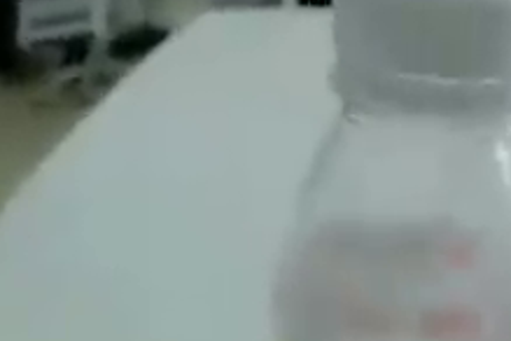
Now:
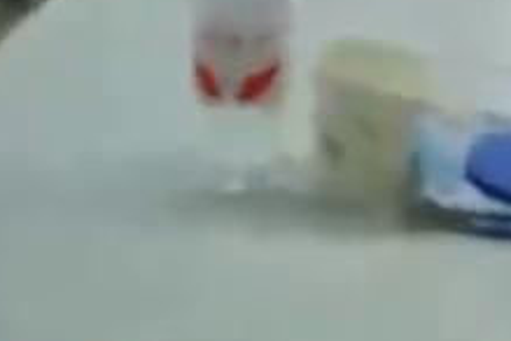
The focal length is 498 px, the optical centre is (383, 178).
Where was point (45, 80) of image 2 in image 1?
[54, 294]
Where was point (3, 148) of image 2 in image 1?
out of view
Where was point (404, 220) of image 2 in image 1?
out of view
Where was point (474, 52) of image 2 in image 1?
out of view
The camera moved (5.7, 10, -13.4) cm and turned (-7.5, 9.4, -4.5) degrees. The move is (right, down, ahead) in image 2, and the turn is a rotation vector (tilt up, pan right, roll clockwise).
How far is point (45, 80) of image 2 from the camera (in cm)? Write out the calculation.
In image 1: (54, 294)
Lens distortion: too large to triangulate
Estimated depth ≈ 33.2 cm
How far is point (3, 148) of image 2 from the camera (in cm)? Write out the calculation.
In image 1: out of view, so can't triangulate
Estimated depth ≈ 26.2 cm
